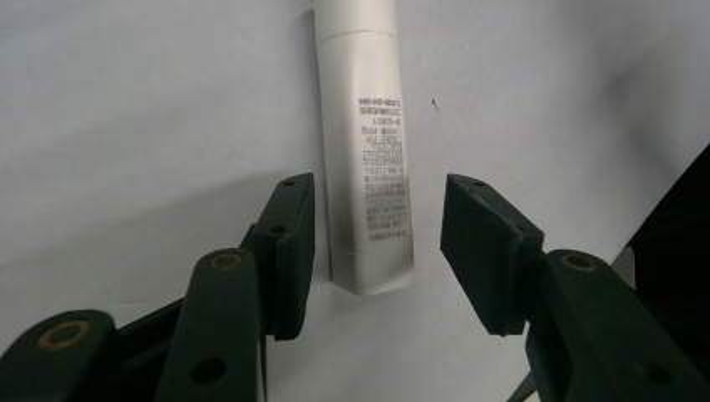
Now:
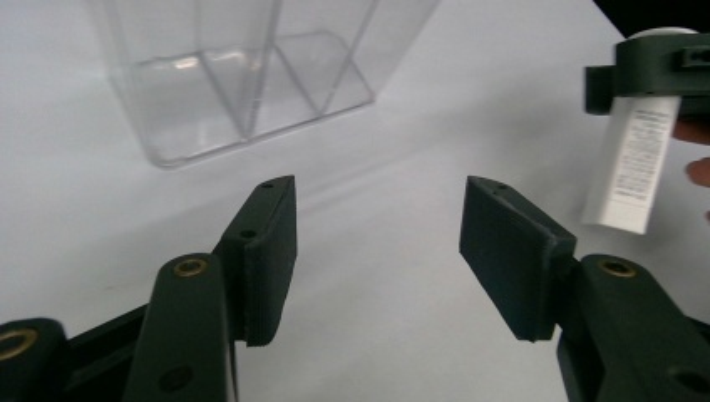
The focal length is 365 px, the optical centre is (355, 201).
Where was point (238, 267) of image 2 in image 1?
on the gripper
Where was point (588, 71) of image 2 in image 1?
moved
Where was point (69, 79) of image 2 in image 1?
out of view
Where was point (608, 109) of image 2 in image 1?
moved
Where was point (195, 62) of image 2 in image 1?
out of view
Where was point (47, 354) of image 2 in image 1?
on the gripper
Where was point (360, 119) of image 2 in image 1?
out of view
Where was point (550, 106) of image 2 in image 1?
out of view
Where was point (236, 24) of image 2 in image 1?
out of view
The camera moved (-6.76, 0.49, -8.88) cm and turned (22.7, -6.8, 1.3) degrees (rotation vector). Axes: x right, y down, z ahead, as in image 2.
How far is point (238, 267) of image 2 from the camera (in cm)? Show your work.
In image 1: it moves with the camera, so can't triangulate
Estimated depth ≈ 6.3 cm
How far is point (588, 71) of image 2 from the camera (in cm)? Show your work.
In image 1: it moved, so can't triangulate
Estimated depth ≈ 18.2 cm
